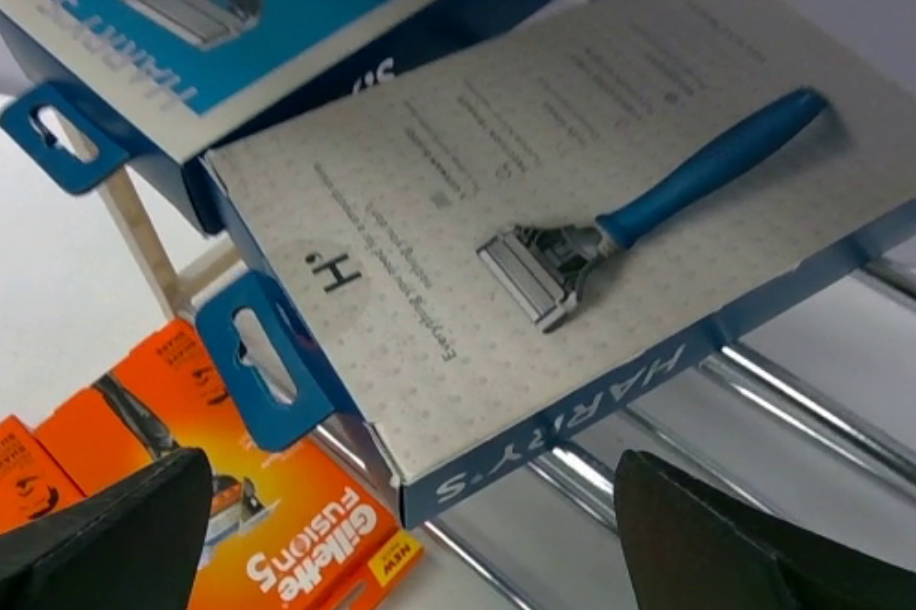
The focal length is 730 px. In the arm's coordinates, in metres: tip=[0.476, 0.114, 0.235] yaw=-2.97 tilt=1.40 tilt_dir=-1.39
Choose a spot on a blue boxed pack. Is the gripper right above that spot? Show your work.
Blue boxed pack: at (496, 244)
Spot straight below the gripper: (400, 467)
Gap right in the image: about 0.024 m
Gap up in the image: about 0.062 m
Image right, in the arm's axes = (cos(yaw), sin(yaw)) = (cos(-2.97), sin(-2.97)) = (-0.985, -0.171)
Image up, in the arm's axes = (-sin(yaw), cos(yaw)) = (0.171, -0.985)
Move = gap right * image right + gap up * image up = 0.024 * (-0.985, -0.171) + 0.062 * (0.171, -0.985) = (-0.013, -0.065) m
Goal = tip + move = (0.476, 0.114) + (-0.013, -0.065) = (0.463, 0.049) m
Length of the move = sqrt((-0.013)^2 + (-0.065)^2) = 0.066 m
Lined up (within 0.02 m)? 0.066 >= 0.02, so no
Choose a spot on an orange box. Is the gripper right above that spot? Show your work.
Orange box: at (303, 553)
Spot straight below the gripper: (400, 467)
Gap right in the image: about -0.055 m
Gap up in the image: about 0.038 m (measured parallel to the ground, though from here the point appears below the landing spot)
Image right, in the arm's axes = (cos(yaw), sin(yaw)) = (cos(-2.97), sin(-2.97)) = (-0.985, -0.171)
Image up, in the arm's axes = (-sin(yaw), cos(yaw)) = (0.171, -0.985)
Move = gap right * image right + gap up * image up = -0.055 * (-0.985, -0.171) + 0.038 * (0.171, -0.985) = (0.061, -0.028) m
Goal = tip + move = (0.476, 0.114) + (0.061, -0.028) = (0.537, 0.086) m
Length of the move = sqrt(0.061^2 + (-0.028)^2) = 0.067 m
Lined up (within 0.02 m)? 0.067 >= 0.02, so no
